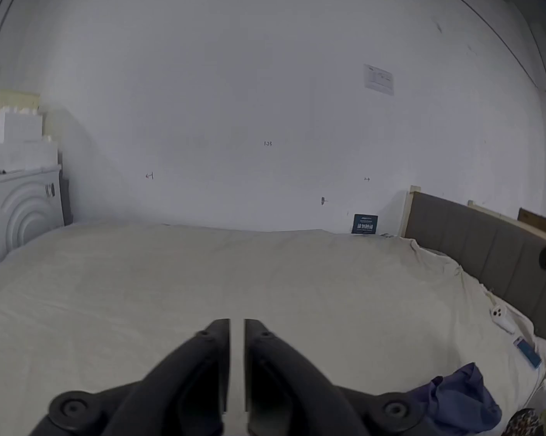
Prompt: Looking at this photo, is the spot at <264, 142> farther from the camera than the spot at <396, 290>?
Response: yes

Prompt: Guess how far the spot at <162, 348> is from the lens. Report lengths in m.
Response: 0.339 m

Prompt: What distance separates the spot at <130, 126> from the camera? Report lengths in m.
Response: 0.983 m

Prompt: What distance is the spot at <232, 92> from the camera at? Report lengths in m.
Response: 1.029 m

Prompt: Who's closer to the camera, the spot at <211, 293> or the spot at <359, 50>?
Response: the spot at <211, 293>

